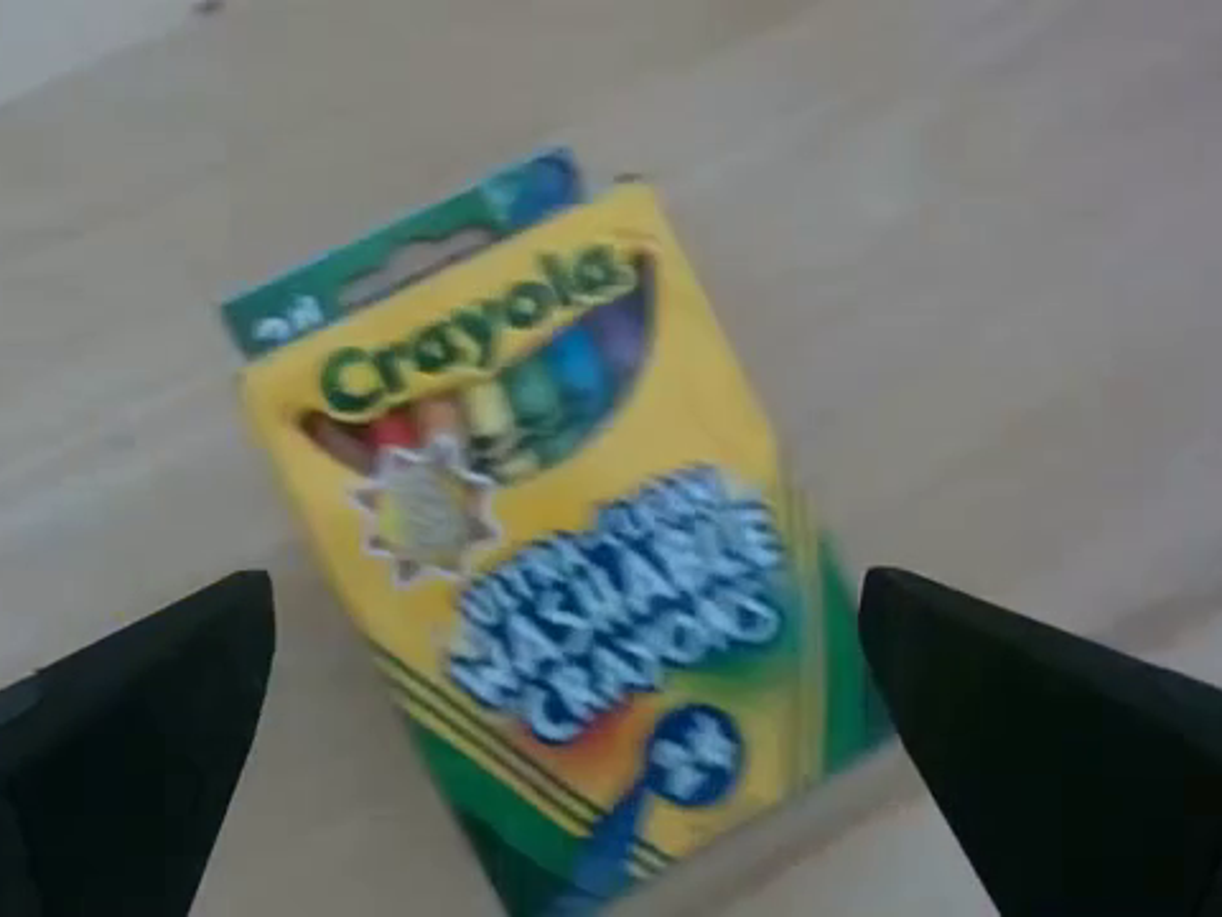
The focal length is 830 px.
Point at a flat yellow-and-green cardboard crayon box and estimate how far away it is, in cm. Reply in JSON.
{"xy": [543, 497], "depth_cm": 12.8}
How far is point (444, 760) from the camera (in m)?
0.125
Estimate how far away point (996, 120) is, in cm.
17.1
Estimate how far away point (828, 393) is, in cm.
16.4
